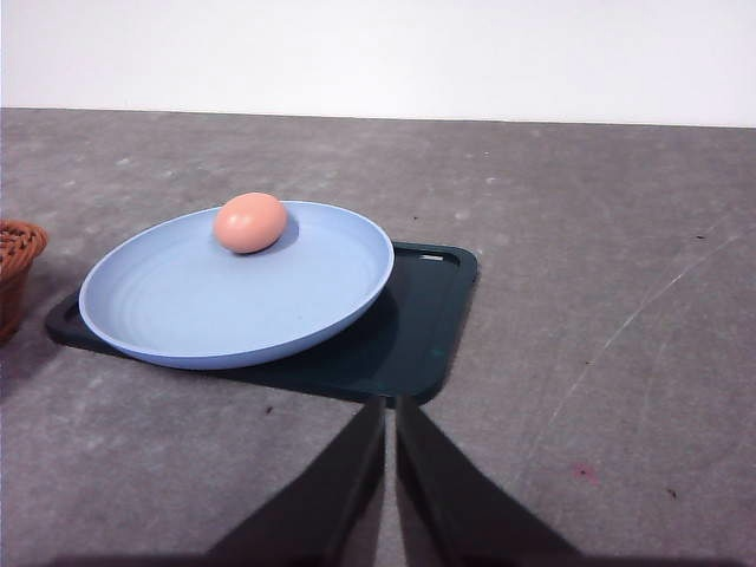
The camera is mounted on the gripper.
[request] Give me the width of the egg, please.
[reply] Something like 5.4 cm.
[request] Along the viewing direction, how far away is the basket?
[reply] Maybe 33.2 cm.
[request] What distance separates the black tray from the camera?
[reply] The black tray sits about 31.2 cm away.
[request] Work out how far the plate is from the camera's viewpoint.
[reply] Estimated at 35.8 cm.
